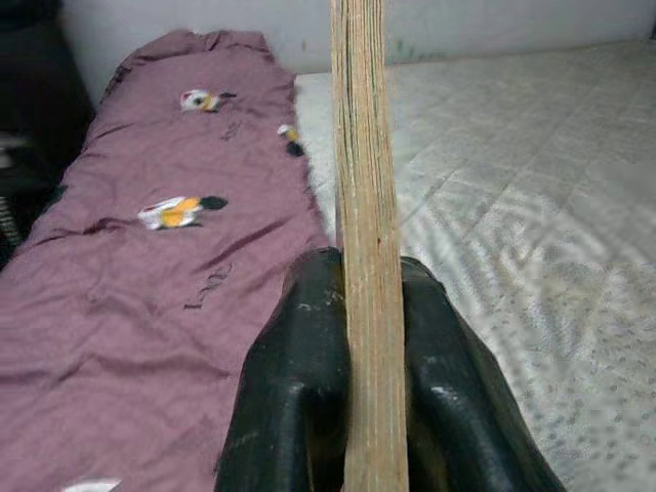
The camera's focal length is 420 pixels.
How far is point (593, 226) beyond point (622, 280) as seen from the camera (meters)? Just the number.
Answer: 0.09
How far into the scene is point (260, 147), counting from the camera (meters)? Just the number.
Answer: 0.85
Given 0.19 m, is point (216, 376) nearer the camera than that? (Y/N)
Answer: N
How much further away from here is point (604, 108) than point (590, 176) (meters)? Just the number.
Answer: 0.24
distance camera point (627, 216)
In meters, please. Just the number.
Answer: 0.65
